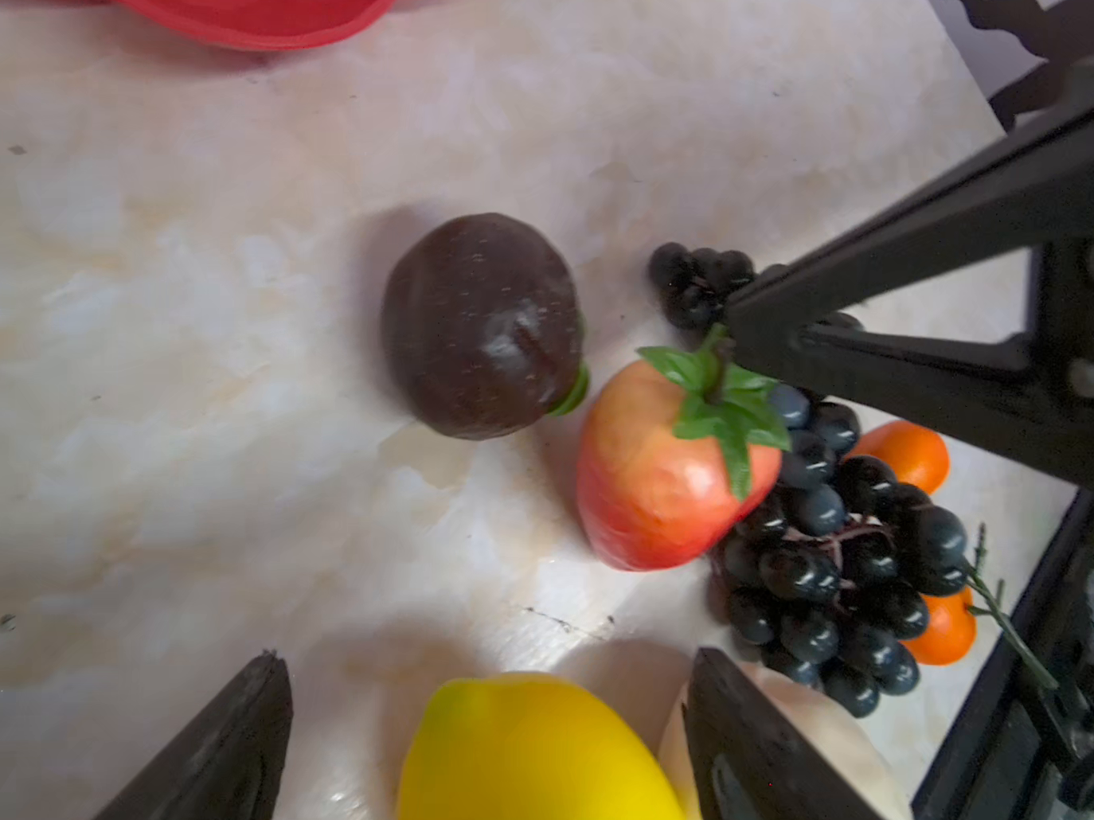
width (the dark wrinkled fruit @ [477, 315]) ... 2.2 in
